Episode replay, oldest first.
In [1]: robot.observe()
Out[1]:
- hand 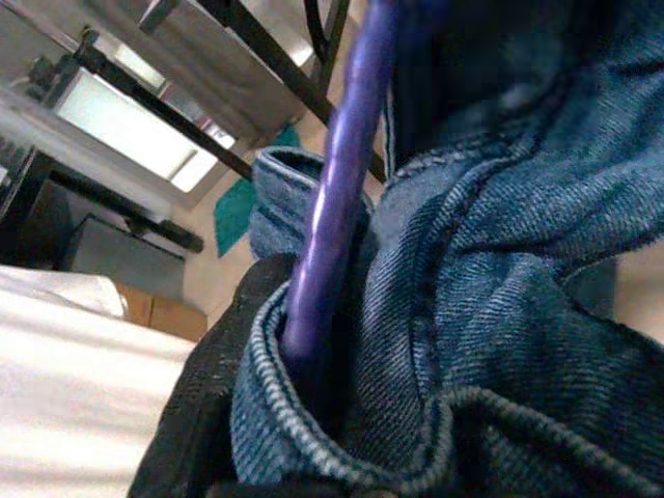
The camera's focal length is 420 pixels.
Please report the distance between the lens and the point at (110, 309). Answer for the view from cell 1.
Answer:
22.6 in.
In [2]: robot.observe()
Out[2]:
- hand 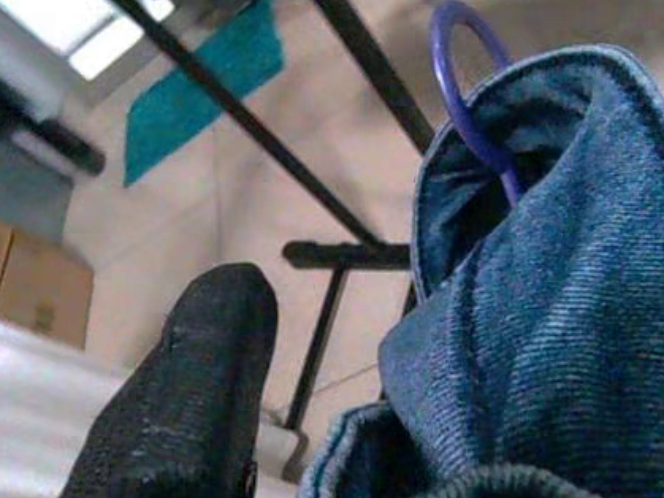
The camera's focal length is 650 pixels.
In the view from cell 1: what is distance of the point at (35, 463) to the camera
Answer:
14.1 in.
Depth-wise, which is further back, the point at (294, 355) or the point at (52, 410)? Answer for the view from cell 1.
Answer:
The point at (52, 410).
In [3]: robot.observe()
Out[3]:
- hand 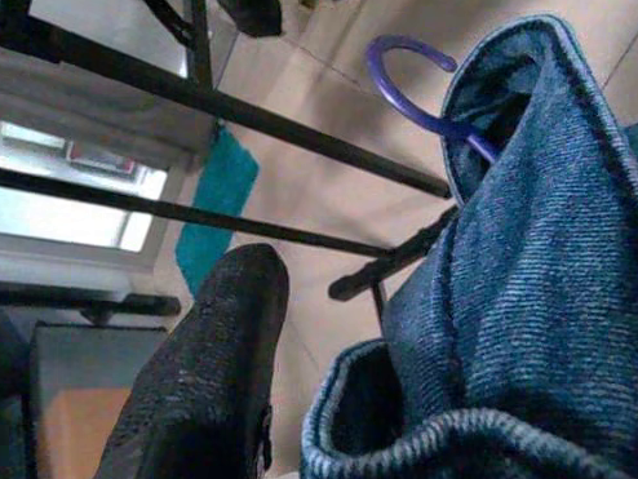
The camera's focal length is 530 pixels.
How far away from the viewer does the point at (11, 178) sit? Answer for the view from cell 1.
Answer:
41.3 in.
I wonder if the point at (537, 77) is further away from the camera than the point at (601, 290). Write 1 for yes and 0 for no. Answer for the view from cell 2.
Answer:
1
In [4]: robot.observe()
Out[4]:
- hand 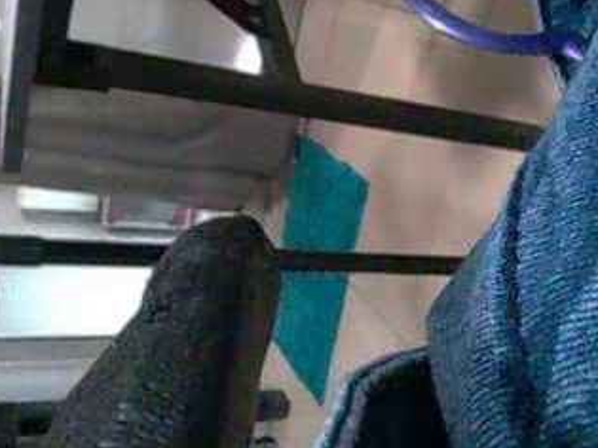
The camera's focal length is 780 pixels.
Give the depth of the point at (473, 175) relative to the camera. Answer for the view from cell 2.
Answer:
6.5 in.
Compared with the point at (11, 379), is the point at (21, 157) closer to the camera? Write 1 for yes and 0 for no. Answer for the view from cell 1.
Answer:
0
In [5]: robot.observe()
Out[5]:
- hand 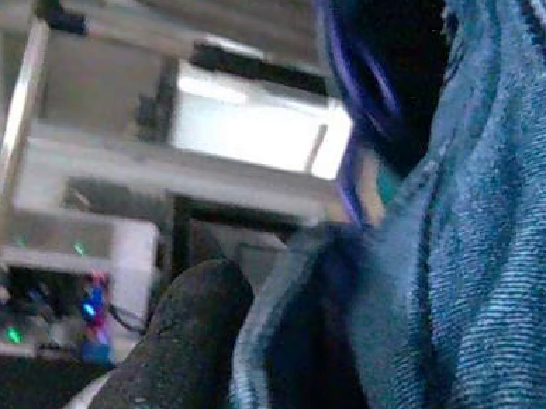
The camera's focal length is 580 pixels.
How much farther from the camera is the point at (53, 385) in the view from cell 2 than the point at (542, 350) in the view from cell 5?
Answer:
18.6 in.
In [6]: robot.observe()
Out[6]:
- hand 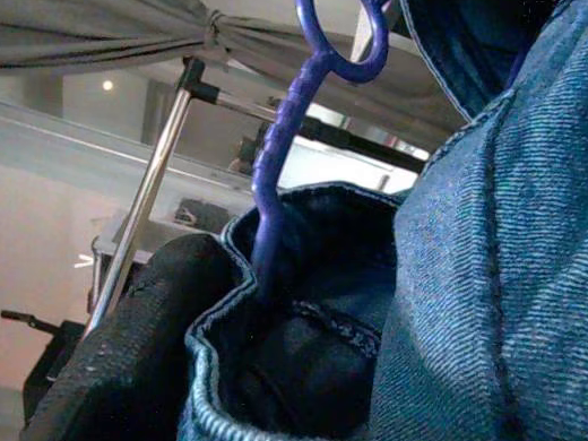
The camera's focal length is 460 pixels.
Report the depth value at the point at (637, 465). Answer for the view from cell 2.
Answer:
2.7 in.
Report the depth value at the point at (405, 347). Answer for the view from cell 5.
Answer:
2.7 in.
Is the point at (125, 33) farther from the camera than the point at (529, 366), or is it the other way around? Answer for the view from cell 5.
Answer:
The point at (125, 33).
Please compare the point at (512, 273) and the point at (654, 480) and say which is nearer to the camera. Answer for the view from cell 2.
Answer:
The point at (654, 480).
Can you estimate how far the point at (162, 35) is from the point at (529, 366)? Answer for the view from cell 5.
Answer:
26.3 in.
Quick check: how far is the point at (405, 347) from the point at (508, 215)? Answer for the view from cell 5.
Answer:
0.8 in.
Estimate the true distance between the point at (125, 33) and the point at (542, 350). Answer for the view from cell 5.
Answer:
26.6 in.
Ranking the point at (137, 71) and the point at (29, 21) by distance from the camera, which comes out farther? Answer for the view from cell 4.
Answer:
The point at (137, 71).
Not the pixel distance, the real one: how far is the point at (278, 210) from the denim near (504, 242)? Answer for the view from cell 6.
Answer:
1.9 in.
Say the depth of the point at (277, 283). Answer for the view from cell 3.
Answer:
3.4 in.
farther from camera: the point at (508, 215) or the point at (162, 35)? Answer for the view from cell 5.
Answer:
The point at (162, 35).
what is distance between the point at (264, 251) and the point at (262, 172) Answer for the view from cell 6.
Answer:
0.7 in.
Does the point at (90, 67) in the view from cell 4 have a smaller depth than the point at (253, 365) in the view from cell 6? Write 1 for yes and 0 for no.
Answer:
0
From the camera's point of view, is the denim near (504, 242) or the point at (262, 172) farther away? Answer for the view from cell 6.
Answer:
The point at (262, 172).
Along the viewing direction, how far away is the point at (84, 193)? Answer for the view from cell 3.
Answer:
25.5 in.
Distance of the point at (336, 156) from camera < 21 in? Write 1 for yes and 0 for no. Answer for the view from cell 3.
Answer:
0
